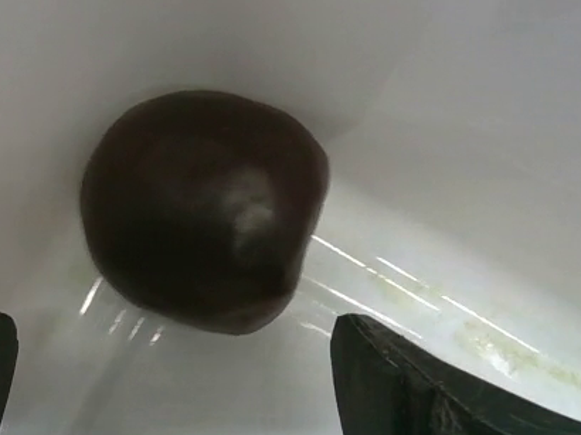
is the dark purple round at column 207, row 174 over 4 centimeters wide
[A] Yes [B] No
[A] Yes
